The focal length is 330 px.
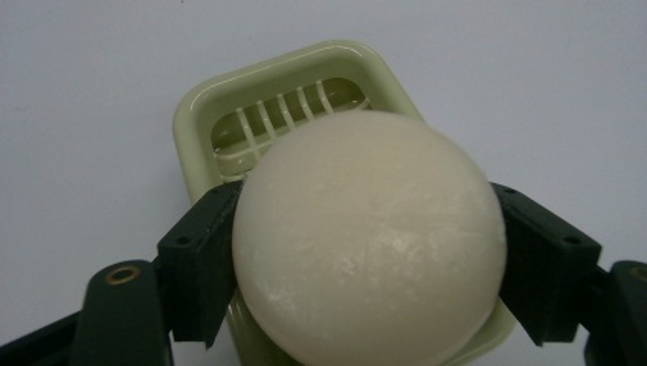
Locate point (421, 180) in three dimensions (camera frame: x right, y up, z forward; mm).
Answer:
(21, 1, 72)

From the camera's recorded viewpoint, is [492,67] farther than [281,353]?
Yes

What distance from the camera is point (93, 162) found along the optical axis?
15.0 centimetres

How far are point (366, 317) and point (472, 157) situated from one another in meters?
0.112

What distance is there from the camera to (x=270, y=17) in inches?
7.20

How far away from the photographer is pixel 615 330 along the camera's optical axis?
0.193 ft

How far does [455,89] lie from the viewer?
0.537ft

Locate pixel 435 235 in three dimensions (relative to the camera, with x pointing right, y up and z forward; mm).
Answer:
(23, -11, 67)

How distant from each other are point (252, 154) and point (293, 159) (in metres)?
0.059

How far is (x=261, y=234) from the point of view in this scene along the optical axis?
0.071 metres

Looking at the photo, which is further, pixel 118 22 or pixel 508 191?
pixel 118 22

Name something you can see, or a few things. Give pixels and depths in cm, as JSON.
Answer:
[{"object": "round cream soap", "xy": [366, 235], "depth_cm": 6.7}, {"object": "pale green slotted soap dish", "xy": [229, 98], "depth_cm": 12.7}]

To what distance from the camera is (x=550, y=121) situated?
15.6 centimetres

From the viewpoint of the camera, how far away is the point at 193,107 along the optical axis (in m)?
0.121

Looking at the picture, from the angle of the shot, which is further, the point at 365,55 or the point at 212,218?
the point at 365,55

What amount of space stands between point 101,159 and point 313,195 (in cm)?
12.7

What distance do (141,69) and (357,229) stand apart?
159 mm

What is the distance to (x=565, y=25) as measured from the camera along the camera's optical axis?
179mm
